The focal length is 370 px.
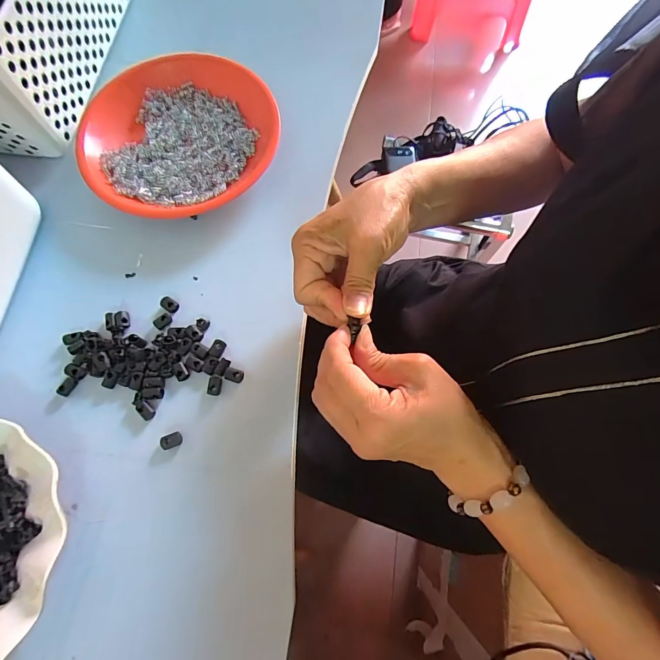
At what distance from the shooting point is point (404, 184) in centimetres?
26.6

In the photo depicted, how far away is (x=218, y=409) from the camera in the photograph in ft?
0.997

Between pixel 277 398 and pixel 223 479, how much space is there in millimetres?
74

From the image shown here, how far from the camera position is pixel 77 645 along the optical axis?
0.249 m

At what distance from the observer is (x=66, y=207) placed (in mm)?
368

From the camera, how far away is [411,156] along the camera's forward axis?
2.647 ft

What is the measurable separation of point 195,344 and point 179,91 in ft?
0.933

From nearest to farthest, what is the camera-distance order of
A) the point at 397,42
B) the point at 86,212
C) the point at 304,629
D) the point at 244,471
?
the point at 244,471 < the point at 86,212 < the point at 304,629 < the point at 397,42

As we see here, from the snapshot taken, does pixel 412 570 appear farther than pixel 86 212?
Yes

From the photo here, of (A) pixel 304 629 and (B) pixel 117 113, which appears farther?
(A) pixel 304 629

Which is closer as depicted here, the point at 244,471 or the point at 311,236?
the point at 311,236

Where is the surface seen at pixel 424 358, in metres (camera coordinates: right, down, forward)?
(0.063, 0.019, 0.246)

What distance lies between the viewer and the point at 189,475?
28.5cm

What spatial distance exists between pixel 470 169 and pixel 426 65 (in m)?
1.314

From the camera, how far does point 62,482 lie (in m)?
0.285

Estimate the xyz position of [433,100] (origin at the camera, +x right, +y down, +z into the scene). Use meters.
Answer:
(0.372, -0.824, 1.327)

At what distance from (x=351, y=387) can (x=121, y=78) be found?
404mm

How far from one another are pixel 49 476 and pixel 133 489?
0.058m

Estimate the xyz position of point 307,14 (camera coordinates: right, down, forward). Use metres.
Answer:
(-0.028, -0.397, 0.464)

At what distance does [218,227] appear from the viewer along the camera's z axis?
0.349 m

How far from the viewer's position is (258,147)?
0.380 m

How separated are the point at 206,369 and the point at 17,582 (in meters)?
0.185

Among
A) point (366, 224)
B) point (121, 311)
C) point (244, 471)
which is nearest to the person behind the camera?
point (366, 224)
